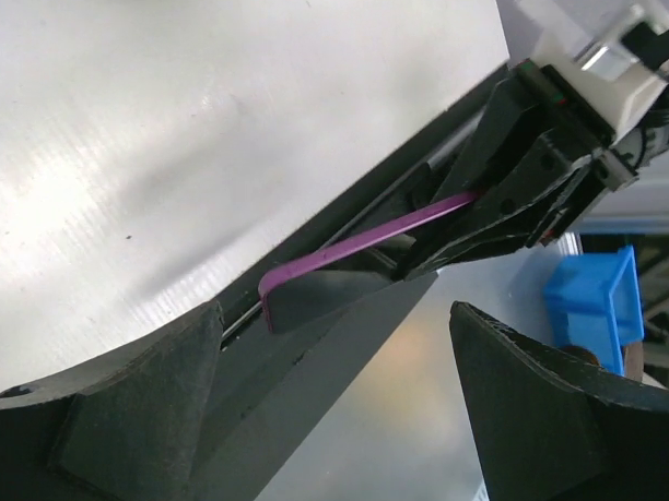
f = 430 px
### If you stretched a string from the surface at 380,382 straight to the surface at 349,262, how long would it be? Tell me briefly.
Approximately 27.6 cm.

### If you stretched a string from the surface at 590,164 straight to the surface at 190,135, how long would it be? Tell me briefly.
Approximately 26.6 cm.

### If you stretched a string from the surface at 87,407 straight to the surface at 69,265, how long would it be? Tell me briefly.
Approximately 24.0 cm.

### Determine whether the surface at 190,135 is located at a distance greater than 54 cm from the camera.
Nope

### Which is farther away in this picture, the surface at 375,445 or the surface at 87,407? Answer in a sentence.
That's the surface at 375,445.

### depth of the surface at 349,262
Tell me briefly.
Somewhere near 24.0 cm.

